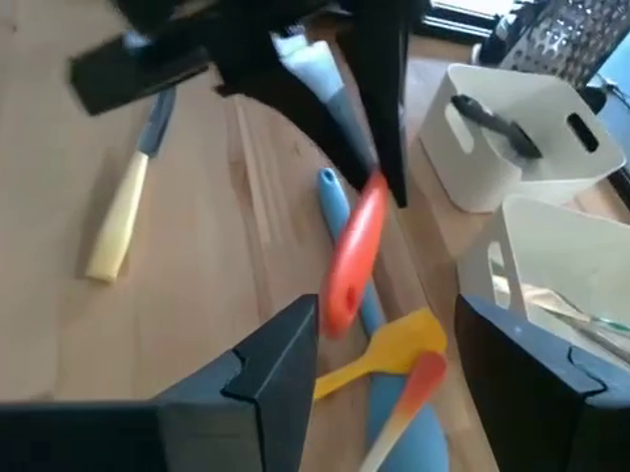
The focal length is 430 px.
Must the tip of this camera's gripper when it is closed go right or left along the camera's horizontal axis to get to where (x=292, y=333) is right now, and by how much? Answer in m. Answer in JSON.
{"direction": "left", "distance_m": 0.025}

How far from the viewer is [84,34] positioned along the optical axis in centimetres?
40.6

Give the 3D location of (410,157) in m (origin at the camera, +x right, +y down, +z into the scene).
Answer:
(0.103, -0.084, 0.449)

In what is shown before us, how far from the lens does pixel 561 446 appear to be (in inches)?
2.35

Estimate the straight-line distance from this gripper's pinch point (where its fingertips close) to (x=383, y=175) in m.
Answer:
0.073

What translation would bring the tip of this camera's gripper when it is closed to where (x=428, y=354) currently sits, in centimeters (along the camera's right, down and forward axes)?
(6.1, 6.6, 18.9)

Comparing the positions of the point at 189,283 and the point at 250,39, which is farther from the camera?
the point at 189,283

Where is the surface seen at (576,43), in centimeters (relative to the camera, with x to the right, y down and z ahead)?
(31.8, -23.4, 48.6)

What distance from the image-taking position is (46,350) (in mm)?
261

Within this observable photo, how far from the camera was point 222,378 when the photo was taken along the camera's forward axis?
65 millimetres

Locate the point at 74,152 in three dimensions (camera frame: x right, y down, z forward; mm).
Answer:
(-181, -63, 337)

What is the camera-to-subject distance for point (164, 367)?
0.273m

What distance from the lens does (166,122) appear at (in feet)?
1.231

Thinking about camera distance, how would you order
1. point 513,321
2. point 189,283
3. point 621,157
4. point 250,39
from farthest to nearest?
point 621,157 > point 189,283 > point 250,39 > point 513,321

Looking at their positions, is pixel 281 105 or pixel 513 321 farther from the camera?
pixel 281 105

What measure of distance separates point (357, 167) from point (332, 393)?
7.22 inches

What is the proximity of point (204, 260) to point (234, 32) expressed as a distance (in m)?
0.202

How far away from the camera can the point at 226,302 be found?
0.307 metres

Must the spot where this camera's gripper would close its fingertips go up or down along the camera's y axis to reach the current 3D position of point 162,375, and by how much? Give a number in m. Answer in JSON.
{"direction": "down", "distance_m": 0.068}

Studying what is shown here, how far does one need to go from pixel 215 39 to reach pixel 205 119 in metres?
0.258

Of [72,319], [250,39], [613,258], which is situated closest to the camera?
[250,39]

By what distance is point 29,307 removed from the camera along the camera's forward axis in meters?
0.271

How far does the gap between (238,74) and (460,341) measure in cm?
11.3

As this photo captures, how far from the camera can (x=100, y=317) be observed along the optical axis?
0.279 meters

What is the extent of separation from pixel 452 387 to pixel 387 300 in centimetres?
8.3

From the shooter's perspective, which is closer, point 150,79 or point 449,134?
point 150,79

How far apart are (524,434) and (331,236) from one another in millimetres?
296
